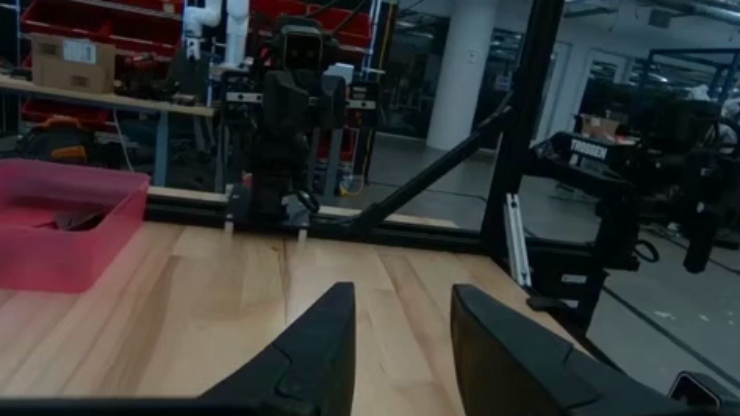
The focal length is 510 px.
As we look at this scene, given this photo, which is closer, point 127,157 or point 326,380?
point 326,380

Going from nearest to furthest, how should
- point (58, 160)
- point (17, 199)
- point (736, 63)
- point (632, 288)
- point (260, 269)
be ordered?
point (260, 269), point (17, 199), point (58, 160), point (632, 288), point (736, 63)

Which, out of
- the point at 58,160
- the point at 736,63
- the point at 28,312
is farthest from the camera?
the point at 736,63

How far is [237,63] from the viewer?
8.198 feet

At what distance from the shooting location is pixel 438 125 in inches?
213.59

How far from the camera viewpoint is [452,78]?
5.322 m

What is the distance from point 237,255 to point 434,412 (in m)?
0.347

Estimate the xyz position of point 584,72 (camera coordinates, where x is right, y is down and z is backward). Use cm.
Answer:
(215.6, -135.9, -512.3)

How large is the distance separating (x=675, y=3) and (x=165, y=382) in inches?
229.37

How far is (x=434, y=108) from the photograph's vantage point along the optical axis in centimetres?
537.3

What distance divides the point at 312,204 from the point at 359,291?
222mm

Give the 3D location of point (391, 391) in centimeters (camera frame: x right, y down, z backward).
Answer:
(1.9, 15.6, -42.5)

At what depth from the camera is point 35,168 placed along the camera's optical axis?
67.6cm

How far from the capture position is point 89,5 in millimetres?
3554

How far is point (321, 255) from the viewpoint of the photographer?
70.1 cm

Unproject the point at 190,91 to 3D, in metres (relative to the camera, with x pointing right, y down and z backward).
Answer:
(-0.980, -0.633, -2.768)

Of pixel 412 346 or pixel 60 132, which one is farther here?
pixel 60 132

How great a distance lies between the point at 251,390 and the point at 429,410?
0.380 meters

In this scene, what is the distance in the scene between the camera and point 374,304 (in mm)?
581

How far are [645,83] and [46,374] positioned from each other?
5.721m

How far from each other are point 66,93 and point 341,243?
223.4 cm

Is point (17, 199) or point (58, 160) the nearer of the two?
point (17, 199)

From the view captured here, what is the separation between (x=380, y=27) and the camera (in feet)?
14.840
